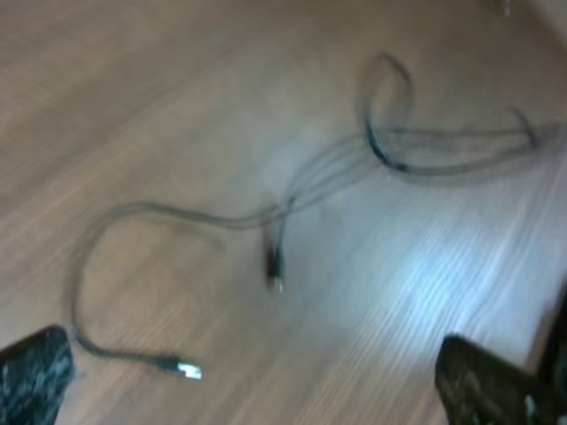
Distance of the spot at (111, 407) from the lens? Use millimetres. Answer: approx. 268 mm
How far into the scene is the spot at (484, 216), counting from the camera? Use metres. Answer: approx. 0.508 m
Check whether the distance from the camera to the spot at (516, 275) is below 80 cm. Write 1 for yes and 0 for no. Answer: 1
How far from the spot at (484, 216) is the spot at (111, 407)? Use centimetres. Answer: approx. 47.2 cm
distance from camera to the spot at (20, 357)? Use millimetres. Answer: approx. 72 mm
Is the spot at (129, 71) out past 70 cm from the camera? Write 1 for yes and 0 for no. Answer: 0
